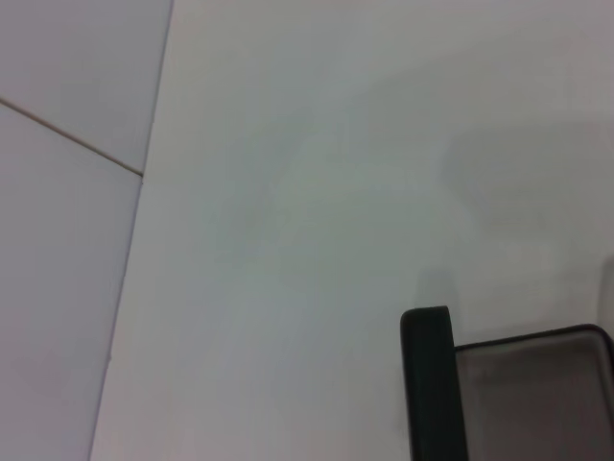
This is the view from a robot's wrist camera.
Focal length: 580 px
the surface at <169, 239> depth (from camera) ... 16.3 inches
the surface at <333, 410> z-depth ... 11.4 inches
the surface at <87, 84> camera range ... 16.2 inches
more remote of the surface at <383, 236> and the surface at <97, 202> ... The surface at <97, 202>
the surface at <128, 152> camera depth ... 17.0 inches
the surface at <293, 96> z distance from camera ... 14.5 inches
